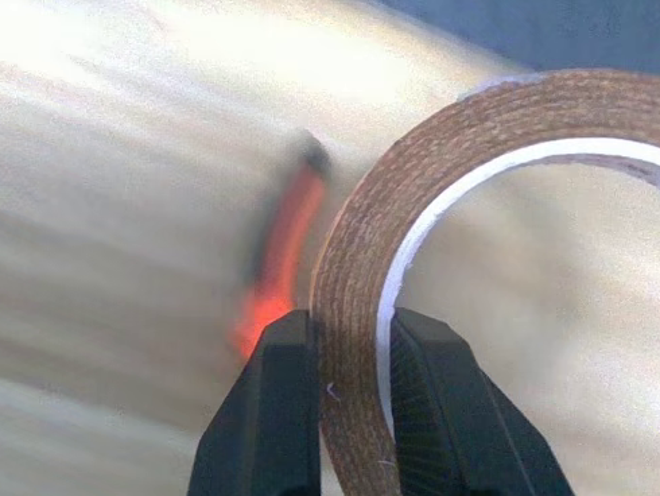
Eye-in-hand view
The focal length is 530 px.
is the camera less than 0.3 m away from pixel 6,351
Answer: Yes
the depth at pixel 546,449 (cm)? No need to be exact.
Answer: About 7 cm
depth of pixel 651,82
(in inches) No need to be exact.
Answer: About 4 in
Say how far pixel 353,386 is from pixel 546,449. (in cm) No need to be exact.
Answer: About 4 cm
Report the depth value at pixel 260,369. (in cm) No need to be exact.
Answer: About 7 cm
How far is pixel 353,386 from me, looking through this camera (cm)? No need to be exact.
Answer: About 9 cm
